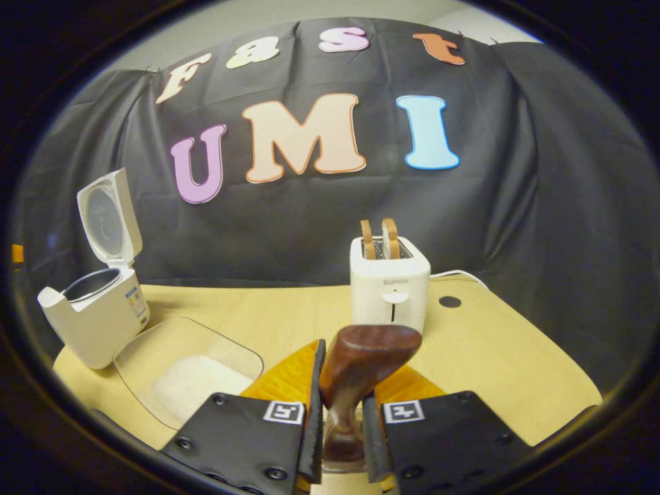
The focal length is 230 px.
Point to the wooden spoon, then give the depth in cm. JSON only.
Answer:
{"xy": [360, 364], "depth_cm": 6.5}

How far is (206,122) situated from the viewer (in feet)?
1.863

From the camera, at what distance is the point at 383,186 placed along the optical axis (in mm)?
593

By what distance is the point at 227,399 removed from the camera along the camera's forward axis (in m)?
0.061

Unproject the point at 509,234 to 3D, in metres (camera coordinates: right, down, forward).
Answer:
(0.575, -0.055, 0.531)

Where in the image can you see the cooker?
[99, 309]

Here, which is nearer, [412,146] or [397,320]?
[397,320]

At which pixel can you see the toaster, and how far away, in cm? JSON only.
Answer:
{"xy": [390, 282], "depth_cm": 29.2}

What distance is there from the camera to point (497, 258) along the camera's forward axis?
558mm

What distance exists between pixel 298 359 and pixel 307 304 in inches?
16.10

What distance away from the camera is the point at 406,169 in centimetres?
56.9

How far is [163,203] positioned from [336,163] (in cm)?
63.9

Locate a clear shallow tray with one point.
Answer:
[188, 375]

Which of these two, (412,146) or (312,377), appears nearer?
(312,377)

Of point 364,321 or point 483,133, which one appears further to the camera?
point 483,133

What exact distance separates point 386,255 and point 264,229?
16.70 inches

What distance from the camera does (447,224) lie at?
22.28 inches

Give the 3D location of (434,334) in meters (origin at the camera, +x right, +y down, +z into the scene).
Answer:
(0.191, 0.183, 0.344)

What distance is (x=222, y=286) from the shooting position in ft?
2.366

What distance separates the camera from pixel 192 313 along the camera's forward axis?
1.534ft

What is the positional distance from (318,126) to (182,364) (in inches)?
29.36
